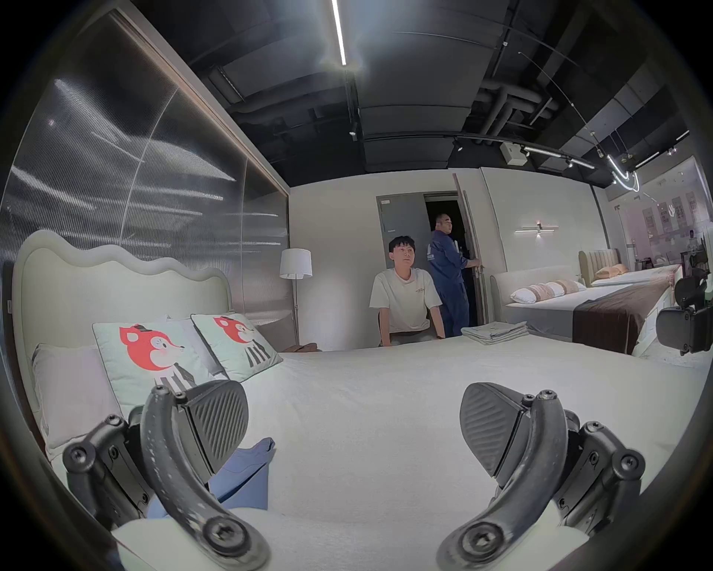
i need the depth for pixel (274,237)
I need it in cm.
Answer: Approximately 255.5 centimetres.
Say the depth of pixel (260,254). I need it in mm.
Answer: Approximately 2160 millimetres.
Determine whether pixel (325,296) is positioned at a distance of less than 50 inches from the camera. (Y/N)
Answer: N.
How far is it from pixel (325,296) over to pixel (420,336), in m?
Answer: Approximately 1.672 metres.
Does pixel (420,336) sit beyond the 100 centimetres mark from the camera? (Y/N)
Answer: Y.
